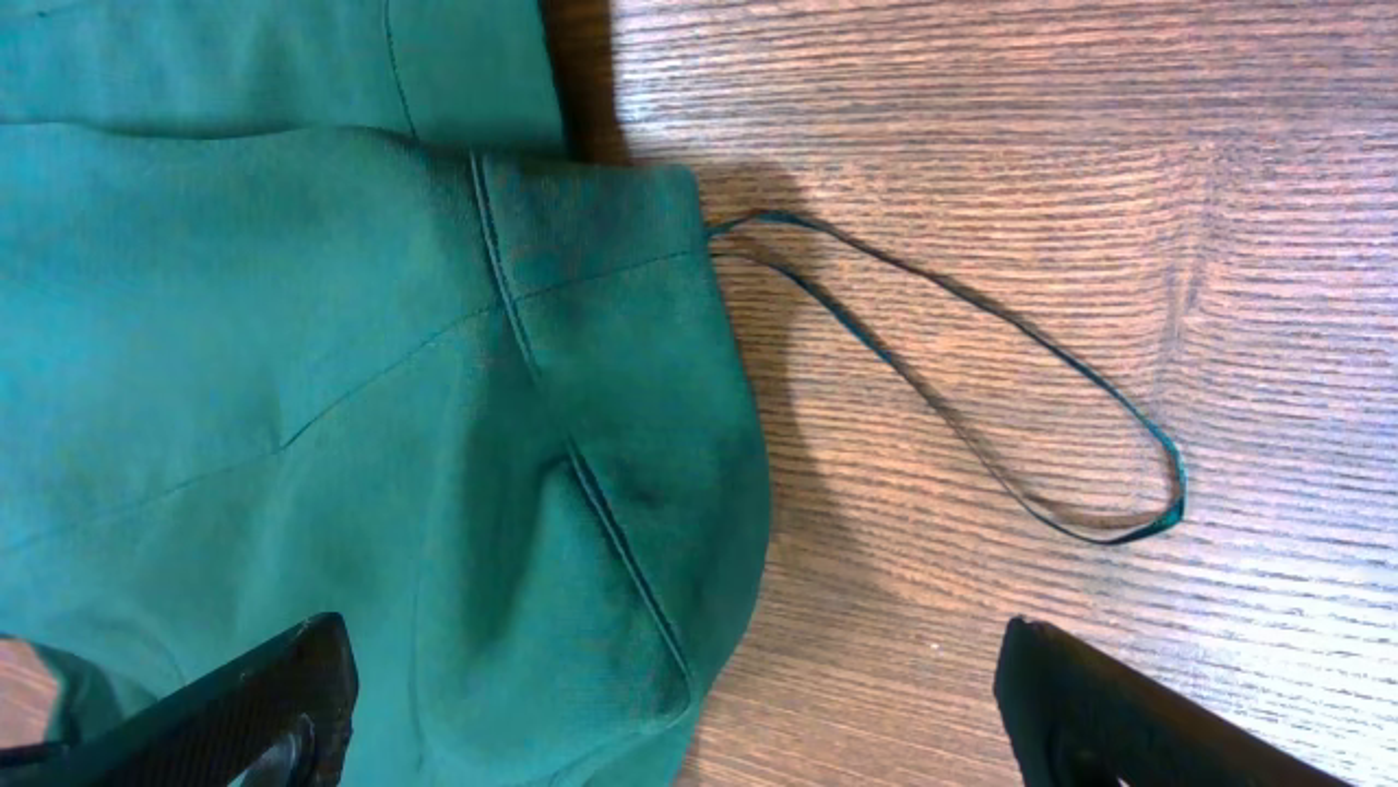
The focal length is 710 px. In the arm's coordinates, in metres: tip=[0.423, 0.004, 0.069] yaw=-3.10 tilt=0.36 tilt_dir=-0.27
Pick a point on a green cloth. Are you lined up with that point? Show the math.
Green cloth: at (483, 468)
Going straight down, the gripper lands at: (810, 437)
Gap right in the image ≈ -0.064 m
Gap up in the image ≈ -0.001 m
Image right, in the arm's axes = (cos(yaw), sin(yaw)) = (cos(-3.10), sin(-3.10)) = (-0.999, -0.042)
Image up, in the arm's axes = (-sin(yaw), cos(yaw)) = (0.042, -0.999)
Move = gap right · image right + gap up · image up = -0.064 · (-0.999, -0.042) + (-0.001) · (0.042, -0.999) = (0.064, 0.004) m
Target = tip + move = (0.423, 0.004) + (0.064, 0.004) = (0.487, 0.008) m
Distance to move = √(0.064² + 0.004²) = 0.064 m
Lined up (within 0.02 m)? 0.064 ≥ 0.02, so no
